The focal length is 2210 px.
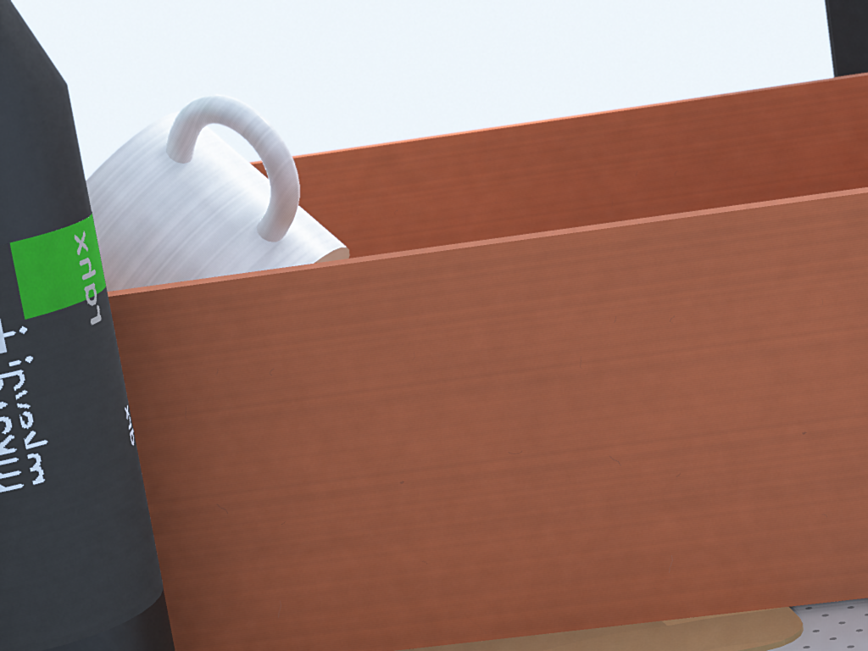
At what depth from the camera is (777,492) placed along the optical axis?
648 millimetres

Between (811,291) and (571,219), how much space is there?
304mm

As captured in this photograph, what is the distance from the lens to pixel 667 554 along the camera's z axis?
656 mm

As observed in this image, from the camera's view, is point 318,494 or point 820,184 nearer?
point 318,494

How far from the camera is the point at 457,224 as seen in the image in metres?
0.938

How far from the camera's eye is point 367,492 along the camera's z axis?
26.06 inches

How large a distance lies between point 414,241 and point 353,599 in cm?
29.7

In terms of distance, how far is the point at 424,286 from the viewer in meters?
0.647

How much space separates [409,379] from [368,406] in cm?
1.5

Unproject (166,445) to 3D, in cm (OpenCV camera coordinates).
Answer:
(-8.1, 3.6, 66.6)

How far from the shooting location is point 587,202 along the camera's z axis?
0.930 meters

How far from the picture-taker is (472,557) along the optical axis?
0.663 meters

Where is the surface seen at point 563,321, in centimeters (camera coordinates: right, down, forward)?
(3.8, -0.1, 64.4)

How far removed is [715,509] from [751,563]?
0.019m

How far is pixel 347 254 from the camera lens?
79.6 centimetres

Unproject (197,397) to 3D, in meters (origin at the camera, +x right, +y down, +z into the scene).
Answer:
(-0.071, 0.022, 0.662)

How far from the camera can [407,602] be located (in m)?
0.668

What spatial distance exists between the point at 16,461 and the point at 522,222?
386 mm

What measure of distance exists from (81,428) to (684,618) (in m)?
0.190

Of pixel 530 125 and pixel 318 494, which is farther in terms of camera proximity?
pixel 530 125

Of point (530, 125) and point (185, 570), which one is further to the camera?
point (530, 125)
